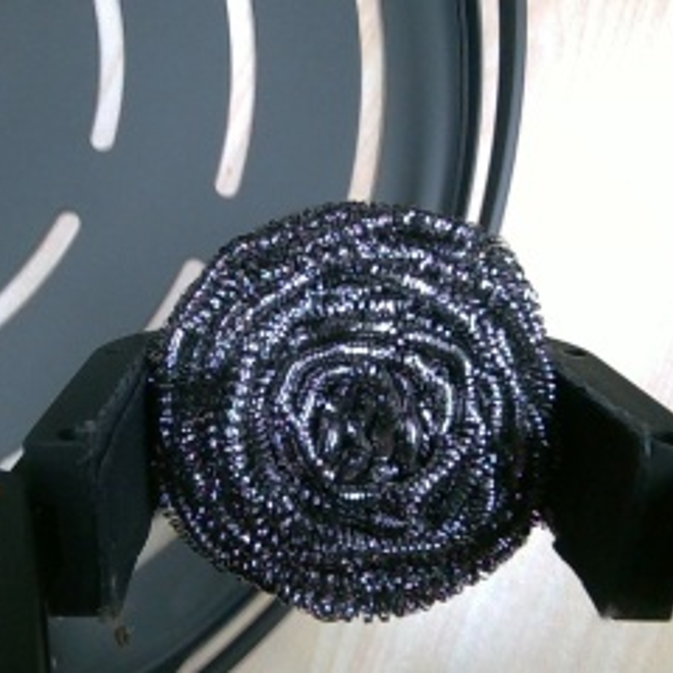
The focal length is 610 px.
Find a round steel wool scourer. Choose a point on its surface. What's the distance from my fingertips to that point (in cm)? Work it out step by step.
Where the fingertips would meet: at (335, 377), depth ~ 11.4 cm
Round steel wool scourer: at (351, 368), depth ~ 8.1 cm
Ahead = object depth - fingertip depth = 8.1 - 11.4 = -3.3 cm
Right of the fingertips ~ 0.0 cm
Down from the fingertips ~ -0.3 cm
Distance = sqrt(ahead**2 + right**2 + down**2) = sqrt((-3.3)**2 + 0.0**2 + (-0.3)**2) = 3.3 cm
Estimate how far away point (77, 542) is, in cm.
6.9
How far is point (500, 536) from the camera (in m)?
0.084
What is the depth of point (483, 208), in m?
0.187
